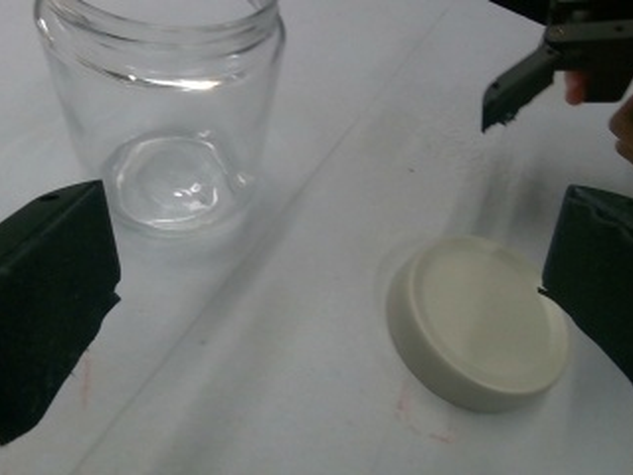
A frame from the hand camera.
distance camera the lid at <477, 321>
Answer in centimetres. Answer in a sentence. The distance from the camera to the lid at <477, 321> comes out to 19.4 centimetres.
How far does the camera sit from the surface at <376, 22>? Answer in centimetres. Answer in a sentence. From the look of it, the surface at <376, 22> is 37.2 centimetres from the camera.
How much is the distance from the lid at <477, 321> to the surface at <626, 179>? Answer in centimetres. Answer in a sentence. A straight line from the lid at <477, 321> to the surface at <626, 179> would be 22.7 centimetres long.
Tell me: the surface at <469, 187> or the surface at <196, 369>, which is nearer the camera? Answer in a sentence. Of the surface at <469, 187> and the surface at <196, 369>, the one in front from the camera's view is the surface at <196, 369>.
